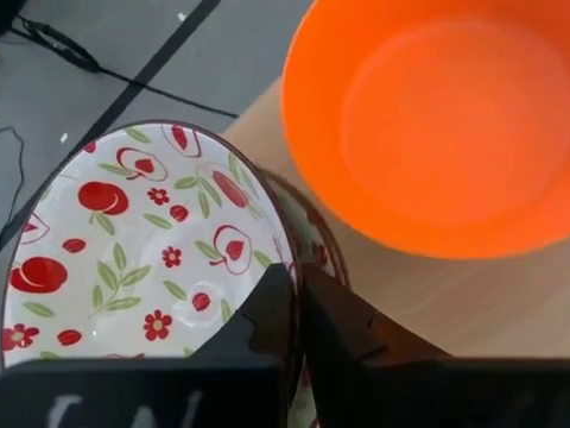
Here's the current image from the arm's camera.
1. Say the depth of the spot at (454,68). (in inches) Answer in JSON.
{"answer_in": 6.8}
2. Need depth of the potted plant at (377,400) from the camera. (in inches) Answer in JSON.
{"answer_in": null}
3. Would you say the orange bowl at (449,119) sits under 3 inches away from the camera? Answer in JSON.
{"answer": false}
